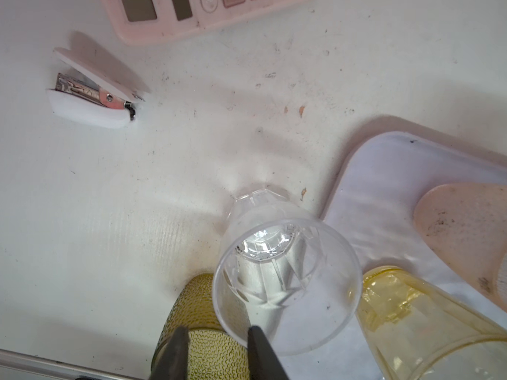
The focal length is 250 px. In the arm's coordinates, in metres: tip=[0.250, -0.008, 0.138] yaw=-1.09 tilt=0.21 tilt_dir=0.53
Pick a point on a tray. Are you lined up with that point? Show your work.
Tray: pixel (398, 165)
Spot straight below the gripper: (215, 278)
Gap right in the image ≈ 0.149 m
Gap up in the image ≈ 0.048 m
Image right, in the arm's axes = (cos(yaw), sin(yaw)) = (cos(-1.09), sin(-1.09)) = (0.462, -0.887)
Image up, in the arm's axes = (-sin(yaw), cos(yaw)) = (0.887, 0.462)
Move = gap right × image right + gap up × image up = 0.149 × (0.462, -0.887) + 0.048 × (0.887, 0.462) = (0.111, -0.110) m
New position = tip + move = (0.250, -0.008) + (0.111, -0.110) = (0.361, -0.118) m
Length of the move = √(0.111² + (-0.110)²) = 0.156 m
Lined up (within 0.02 m)? 0.156 ≥ 0.02, so no
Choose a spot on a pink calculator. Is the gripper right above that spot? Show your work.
Pink calculator: pixel (155, 13)
Spot straight below the gripper: (215, 278)
Gap right in the image ≈ -0.037 m
Gap up in the image ≈ 0.139 m
Image right, in the arm's axes = (cos(yaw), sin(yaw)) = (cos(-1.09), sin(-1.09)) = (0.462, -0.887)
Image up, in the arm's axes = (-sin(yaw), cos(yaw)) = (0.887, 0.462)
Move = gap right × image right + gap up × image up = -0.037 × (0.462, -0.887) + 0.139 × (0.887, 0.462) = (0.106, 0.097) m
New position = tip + move = (0.250, -0.008) + (0.106, 0.097) = (0.356, 0.089) m
Length of the move = √(0.106² + 0.097²) = 0.144 m
Lined up (within 0.02 m)? 0.144 ≥ 0.02, so no
